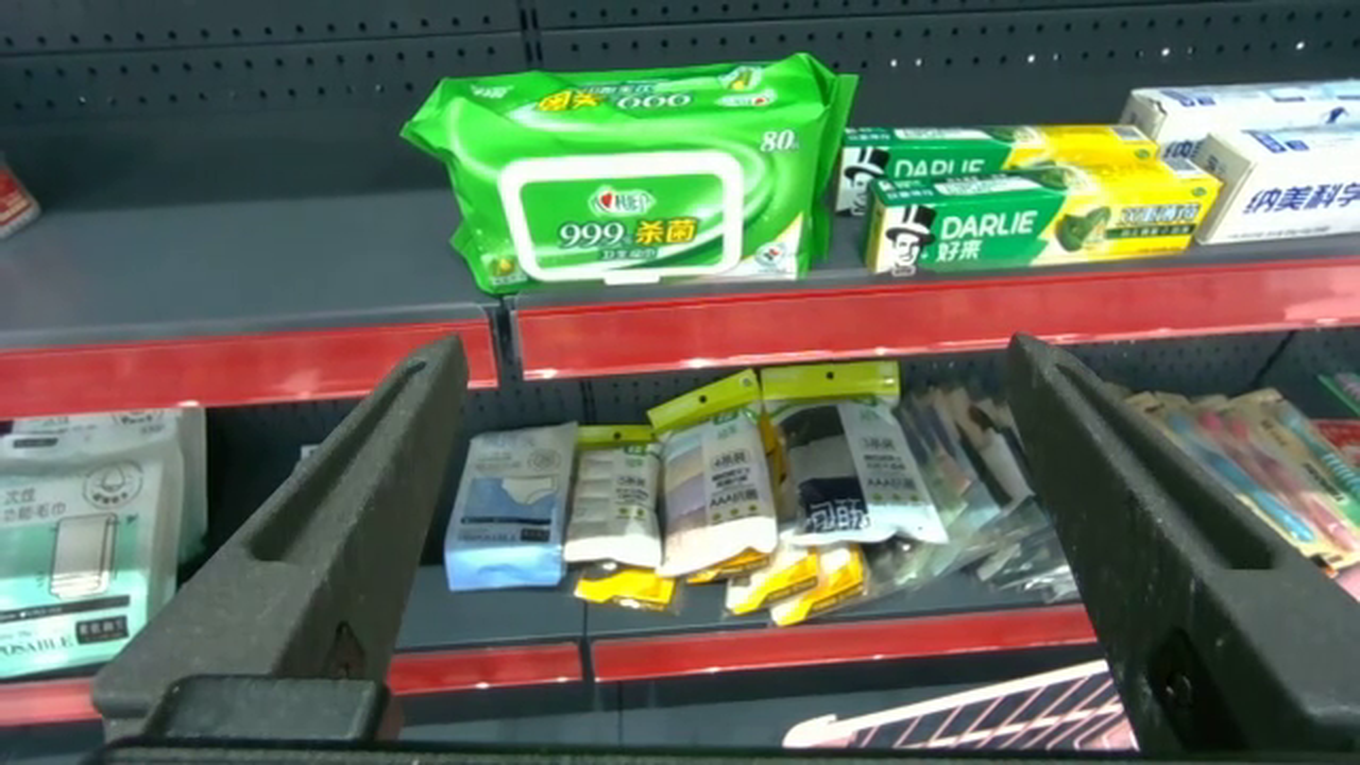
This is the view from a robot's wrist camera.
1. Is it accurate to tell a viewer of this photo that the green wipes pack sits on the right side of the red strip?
yes
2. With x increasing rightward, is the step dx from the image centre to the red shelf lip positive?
yes
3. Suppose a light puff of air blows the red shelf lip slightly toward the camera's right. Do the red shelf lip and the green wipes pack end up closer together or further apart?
further apart
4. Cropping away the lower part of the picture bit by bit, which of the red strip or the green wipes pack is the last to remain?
the green wipes pack
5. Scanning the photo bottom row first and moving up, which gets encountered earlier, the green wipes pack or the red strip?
the red strip
